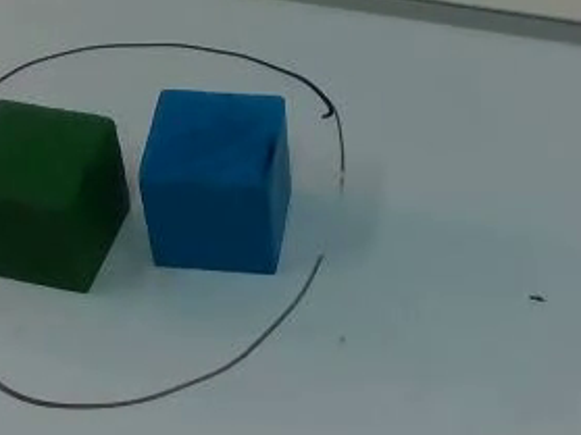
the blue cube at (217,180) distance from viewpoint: 17.9 in
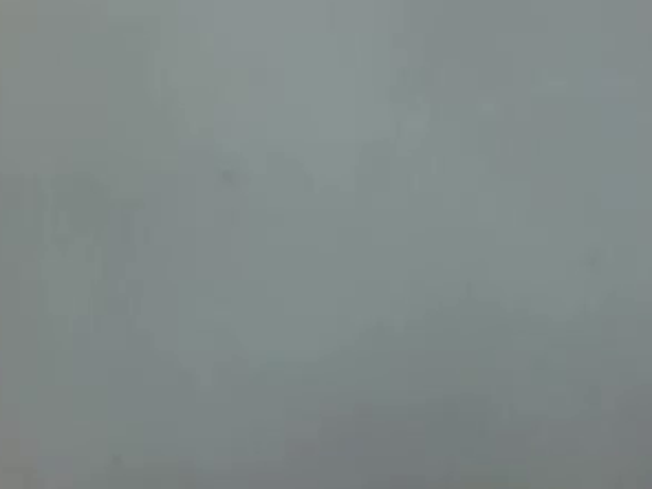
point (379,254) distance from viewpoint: 5.5 in
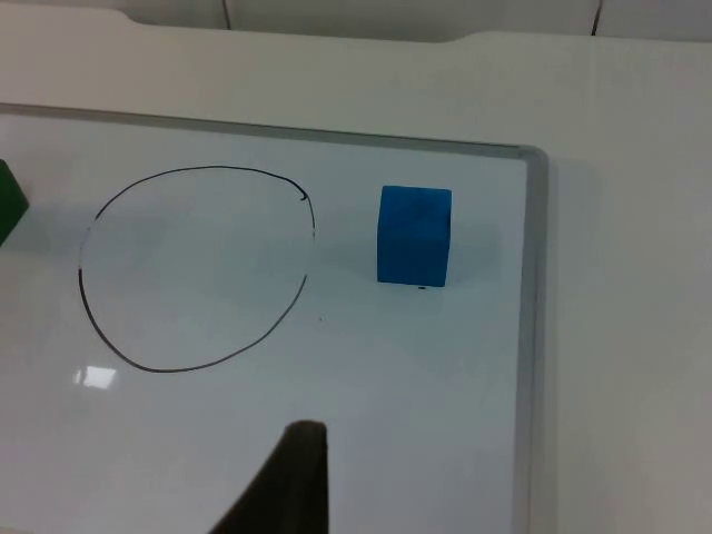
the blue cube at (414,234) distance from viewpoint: 17.5 in
